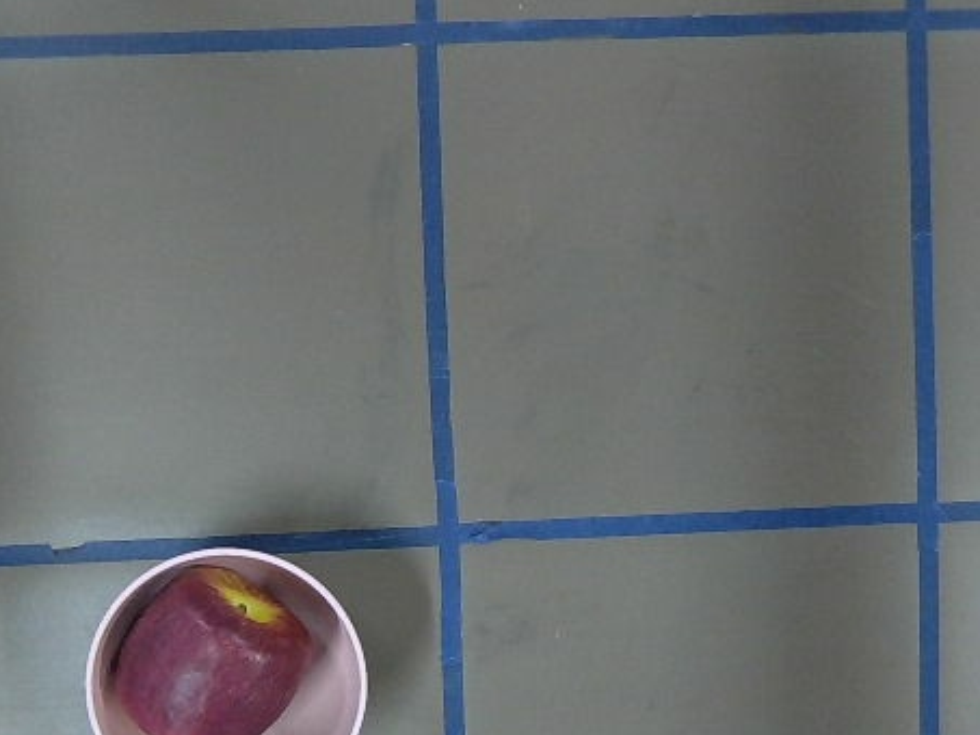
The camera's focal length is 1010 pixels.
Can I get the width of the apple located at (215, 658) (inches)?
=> 3.2 in
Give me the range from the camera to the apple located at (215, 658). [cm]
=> 43.8 cm
